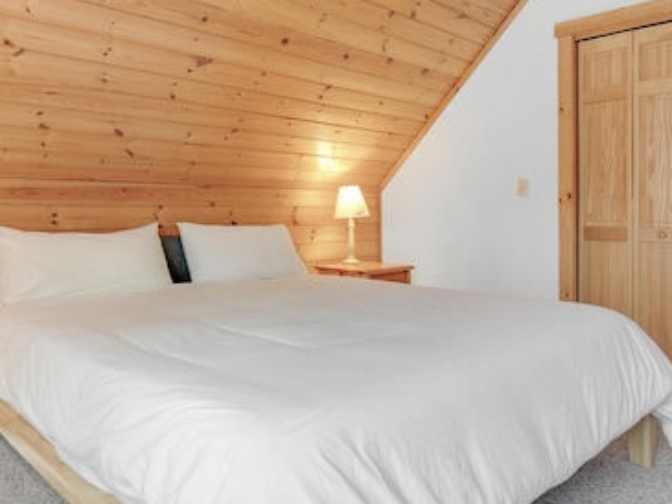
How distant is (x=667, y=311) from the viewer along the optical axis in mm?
3256

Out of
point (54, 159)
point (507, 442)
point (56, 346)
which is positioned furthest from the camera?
point (54, 159)

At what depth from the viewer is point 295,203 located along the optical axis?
3951mm

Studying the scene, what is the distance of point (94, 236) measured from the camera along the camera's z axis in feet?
8.89

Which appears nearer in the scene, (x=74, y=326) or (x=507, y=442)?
(x=507, y=442)

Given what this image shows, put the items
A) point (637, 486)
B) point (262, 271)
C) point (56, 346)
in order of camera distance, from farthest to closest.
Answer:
point (262, 271) → point (637, 486) → point (56, 346)

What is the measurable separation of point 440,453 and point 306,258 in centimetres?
289

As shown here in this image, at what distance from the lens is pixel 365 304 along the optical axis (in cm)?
232

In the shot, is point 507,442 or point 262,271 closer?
point 507,442

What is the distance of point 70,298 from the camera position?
2.44 meters

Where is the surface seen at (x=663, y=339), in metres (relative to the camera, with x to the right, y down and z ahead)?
(1.65, 0.44, 3.28)

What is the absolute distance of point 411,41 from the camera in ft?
10.9

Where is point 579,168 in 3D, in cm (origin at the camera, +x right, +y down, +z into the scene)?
(133, -47, 349)

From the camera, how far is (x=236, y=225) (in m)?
3.62

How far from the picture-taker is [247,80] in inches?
115

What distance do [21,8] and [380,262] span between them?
2946mm

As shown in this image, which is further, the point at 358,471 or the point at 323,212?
the point at 323,212

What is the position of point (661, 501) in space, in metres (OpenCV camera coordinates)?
(1.02, 0.78, 2.07)

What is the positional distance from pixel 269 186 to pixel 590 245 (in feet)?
6.08

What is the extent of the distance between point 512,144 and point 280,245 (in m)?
1.52

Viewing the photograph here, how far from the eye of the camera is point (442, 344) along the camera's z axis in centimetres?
167

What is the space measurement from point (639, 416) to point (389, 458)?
1193 mm

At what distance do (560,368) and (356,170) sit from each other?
2.64m
